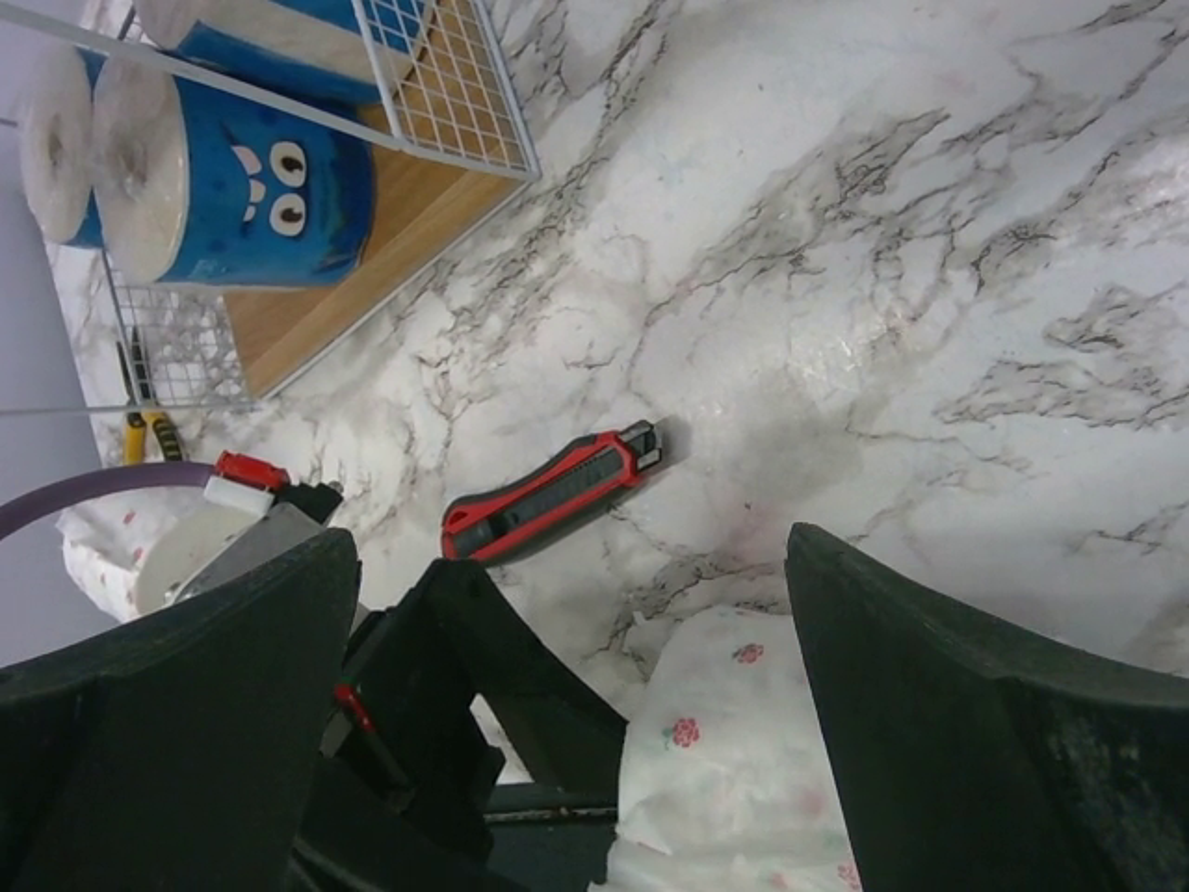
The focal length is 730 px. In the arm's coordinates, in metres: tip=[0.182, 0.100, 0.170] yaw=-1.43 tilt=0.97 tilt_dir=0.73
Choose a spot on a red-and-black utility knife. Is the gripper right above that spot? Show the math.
Red-and-black utility knife: at (489, 528)
Going straight down, the gripper lands at: (852, 462)
Error right in the picture ≈ -0.176 m
Error up in the picture ≈ -0.045 m
Picture right, in the arm's axes = (cos(yaw), sin(yaw)) = (cos(-1.43), sin(-1.43)) = (0.140, -0.990)
Picture up, in the arm's axes = (-sin(yaw), cos(yaw)) = (0.990, 0.140)
Move = error right × picture right + error up × picture up = -0.176 × (0.140, -0.990) + (-0.045) × (0.990, 0.140) = (-0.069, 0.168) m
New position = tip + move = (0.182, 0.100) + (-0.069, 0.168) = (0.113, 0.268) m
Length of the move = √((-0.069)² + 0.168²) = 0.182 m
Lined up (within 0.02 m)? 0.182 ≥ 0.02, so no
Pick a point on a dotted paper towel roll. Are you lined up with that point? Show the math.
Dotted paper towel roll: at (303, 47)
Going straight down, the gripper lands at: (852, 462)
Error right in the picture ≈ -0.227 m
Error up in the picture ≈ 0.184 m
Picture right, in the arm's axes = (cos(yaw), sin(yaw)) = (cos(-1.43), sin(-1.43)) = (0.140, -0.990)
Picture up, in the arm's axes = (-sin(yaw), cos(yaw)) = (0.990, 0.140)
Move = error right × picture right + error up × picture up = -0.227 × (0.140, -0.990) + 0.184 × (0.990, 0.140) = (0.150, 0.250) m
New position = tip + move = (0.182, 0.100) + (0.150, 0.250) = (0.332, 0.350) m
Length of the move = √(0.150² + 0.250²) = 0.292 m
Lined up (within 0.02 m)? 0.292 ≥ 0.02, so no
